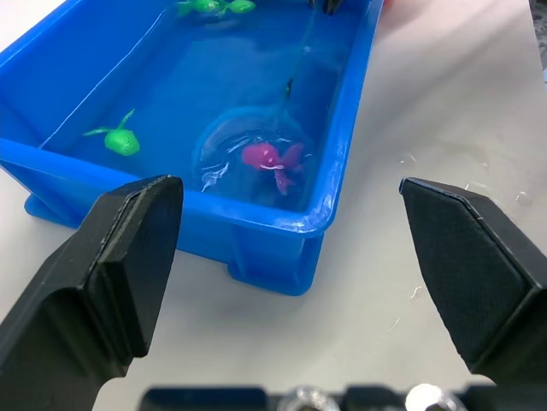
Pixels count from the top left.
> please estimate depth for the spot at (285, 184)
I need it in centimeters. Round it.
It's 21 centimeters away.
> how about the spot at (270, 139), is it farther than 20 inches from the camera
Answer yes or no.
no
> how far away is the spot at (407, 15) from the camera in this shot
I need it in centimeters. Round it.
It's 36 centimeters away.
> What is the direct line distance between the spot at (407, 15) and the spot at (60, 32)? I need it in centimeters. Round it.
Estimated: 33 centimeters.
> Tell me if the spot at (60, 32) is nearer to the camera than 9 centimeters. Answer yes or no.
no
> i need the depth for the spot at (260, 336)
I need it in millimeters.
Approximately 178 millimeters.
